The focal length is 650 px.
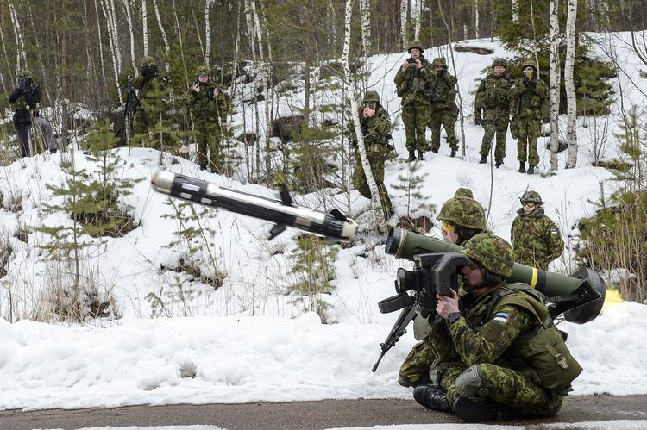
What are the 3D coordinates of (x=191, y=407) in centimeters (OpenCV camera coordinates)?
(-86, 126, 423)

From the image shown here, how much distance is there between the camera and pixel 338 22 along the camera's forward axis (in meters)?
12.9

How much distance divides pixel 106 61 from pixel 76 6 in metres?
2.76

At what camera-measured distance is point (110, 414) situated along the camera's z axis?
406 cm

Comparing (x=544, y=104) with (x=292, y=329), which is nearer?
(x=292, y=329)

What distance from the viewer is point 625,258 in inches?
350

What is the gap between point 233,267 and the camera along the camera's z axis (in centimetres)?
1118

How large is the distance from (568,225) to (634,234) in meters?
2.26

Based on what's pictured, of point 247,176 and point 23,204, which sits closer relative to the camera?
point 23,204

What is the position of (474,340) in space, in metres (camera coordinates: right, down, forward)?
(0.81, 0.68, 3.48)

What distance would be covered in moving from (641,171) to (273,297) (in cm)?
590

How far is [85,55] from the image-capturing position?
23.7 m

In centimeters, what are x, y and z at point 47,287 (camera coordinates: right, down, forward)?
(-321, 84, 755)

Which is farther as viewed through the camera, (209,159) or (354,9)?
(354,9)

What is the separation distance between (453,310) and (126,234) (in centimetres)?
945

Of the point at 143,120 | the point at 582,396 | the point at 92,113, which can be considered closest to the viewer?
the point at 582,396

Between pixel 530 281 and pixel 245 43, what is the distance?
1765 cm

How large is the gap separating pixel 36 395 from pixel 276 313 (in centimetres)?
442

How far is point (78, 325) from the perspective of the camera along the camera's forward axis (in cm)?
652

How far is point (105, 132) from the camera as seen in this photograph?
10.1 meters

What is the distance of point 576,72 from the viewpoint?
53.5 ft

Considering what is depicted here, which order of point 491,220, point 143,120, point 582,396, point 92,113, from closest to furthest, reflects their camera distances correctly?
1. point 582,396
2. point 491,220
3. point 143,120
4. point 92,113

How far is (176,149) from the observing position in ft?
44.7
